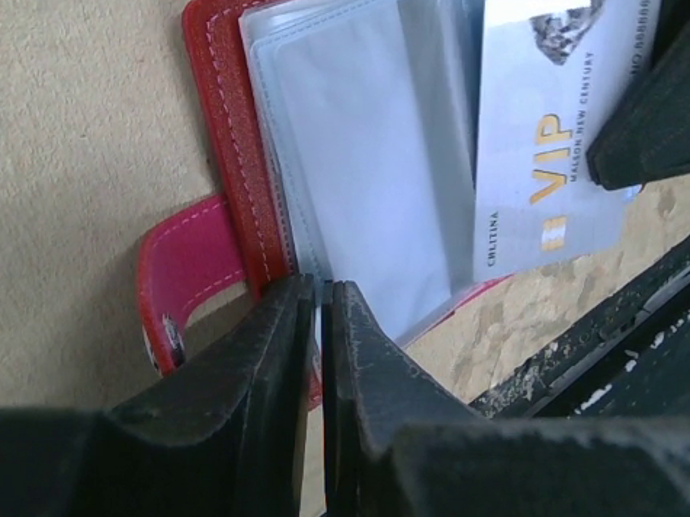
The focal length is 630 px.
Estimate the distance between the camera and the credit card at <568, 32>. 16.1cm
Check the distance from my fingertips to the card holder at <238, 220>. 2.7cm
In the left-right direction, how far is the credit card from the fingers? right: 6.5cm
